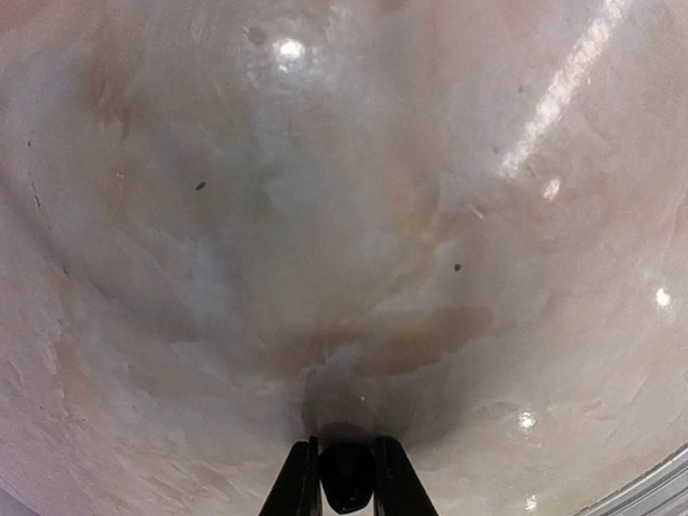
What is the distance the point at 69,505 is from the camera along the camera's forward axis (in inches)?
8.37

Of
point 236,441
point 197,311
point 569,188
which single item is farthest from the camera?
point 236,441

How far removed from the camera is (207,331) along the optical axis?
0.080 m

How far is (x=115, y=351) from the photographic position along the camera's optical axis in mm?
89

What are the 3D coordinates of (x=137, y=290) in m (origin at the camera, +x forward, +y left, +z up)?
(0.077, 0.044, -0.007)

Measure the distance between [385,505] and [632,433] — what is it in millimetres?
75

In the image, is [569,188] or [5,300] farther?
[5,300]

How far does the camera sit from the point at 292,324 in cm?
7.5

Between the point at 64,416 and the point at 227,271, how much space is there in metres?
0.116

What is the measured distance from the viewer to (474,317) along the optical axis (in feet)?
0.227

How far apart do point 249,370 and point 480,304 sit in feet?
0.168

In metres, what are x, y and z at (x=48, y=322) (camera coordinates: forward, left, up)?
(0.089, 0.083, -0.018)

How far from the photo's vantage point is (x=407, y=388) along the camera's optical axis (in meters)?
0.081

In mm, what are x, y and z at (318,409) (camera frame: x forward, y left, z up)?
(88, 6, -35)

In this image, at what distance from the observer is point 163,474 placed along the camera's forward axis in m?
0.127

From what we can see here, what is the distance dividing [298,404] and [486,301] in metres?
0.049

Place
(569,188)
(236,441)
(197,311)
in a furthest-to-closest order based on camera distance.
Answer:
1. (236,441)
2. (197,311)
3. (569,188)

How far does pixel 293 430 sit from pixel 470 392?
0.045 metres

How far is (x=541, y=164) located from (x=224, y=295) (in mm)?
60

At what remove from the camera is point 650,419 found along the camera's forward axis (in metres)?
0.080

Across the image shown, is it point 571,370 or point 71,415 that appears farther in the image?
point 71,415

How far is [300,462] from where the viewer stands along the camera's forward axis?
8.0cm
